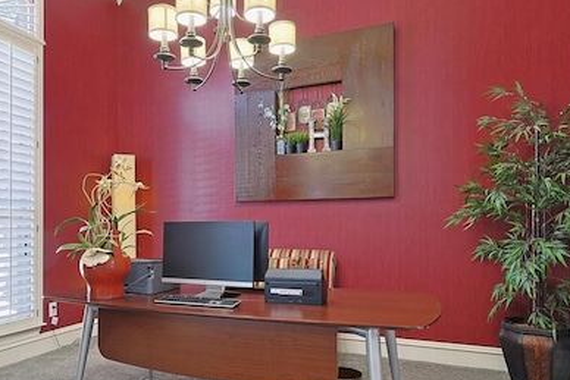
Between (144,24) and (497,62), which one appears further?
(144,24)

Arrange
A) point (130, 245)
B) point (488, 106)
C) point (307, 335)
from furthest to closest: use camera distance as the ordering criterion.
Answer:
point (130, 245)
point (488, 106)
point (307, 335)

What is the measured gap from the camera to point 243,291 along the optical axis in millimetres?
2412

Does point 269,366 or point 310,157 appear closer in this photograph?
point 269,366

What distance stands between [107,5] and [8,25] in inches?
53.3

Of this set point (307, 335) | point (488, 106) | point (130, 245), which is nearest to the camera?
point (307, 335)

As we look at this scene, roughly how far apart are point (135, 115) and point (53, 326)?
212 centimetres

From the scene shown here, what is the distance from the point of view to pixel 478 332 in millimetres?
3326

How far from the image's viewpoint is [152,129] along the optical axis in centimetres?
428

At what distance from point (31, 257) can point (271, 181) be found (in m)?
2.02

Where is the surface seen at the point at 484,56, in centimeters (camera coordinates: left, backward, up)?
(-139, -345, 94)

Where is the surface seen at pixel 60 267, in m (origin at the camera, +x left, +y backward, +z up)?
(1.90, -3.55, -0.66)

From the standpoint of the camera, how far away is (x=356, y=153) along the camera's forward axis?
3.57 meters

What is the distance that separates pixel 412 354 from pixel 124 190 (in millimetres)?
2752

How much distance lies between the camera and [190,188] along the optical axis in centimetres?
413

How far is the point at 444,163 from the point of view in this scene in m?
3.46

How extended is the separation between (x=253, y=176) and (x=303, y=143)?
0.51 meters

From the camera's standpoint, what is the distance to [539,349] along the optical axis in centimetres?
278

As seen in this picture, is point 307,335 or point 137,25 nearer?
point 307,335

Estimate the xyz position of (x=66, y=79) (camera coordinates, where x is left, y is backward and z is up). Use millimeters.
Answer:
(1909, -3758, 962)

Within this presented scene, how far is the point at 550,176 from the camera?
9.72 feet

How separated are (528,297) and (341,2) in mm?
2596

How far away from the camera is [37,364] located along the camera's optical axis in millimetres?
3025
